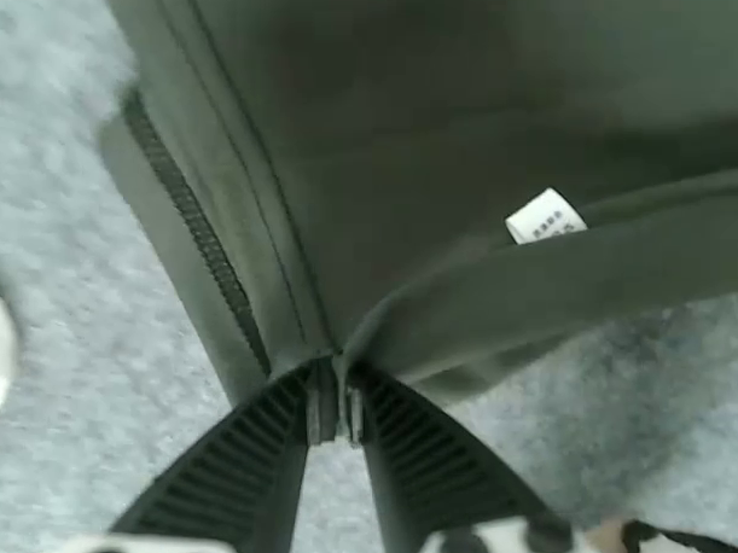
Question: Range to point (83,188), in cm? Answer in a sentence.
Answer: It's about 17.3 cm away.

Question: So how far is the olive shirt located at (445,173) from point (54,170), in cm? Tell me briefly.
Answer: Straight line: 12.1 cm.

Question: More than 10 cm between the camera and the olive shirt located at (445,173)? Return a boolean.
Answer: true

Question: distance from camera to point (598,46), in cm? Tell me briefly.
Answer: Maybe 15.0 cm.

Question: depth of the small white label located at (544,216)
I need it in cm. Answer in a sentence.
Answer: The camera is 16.1 cm from the small white label located at (544,216).

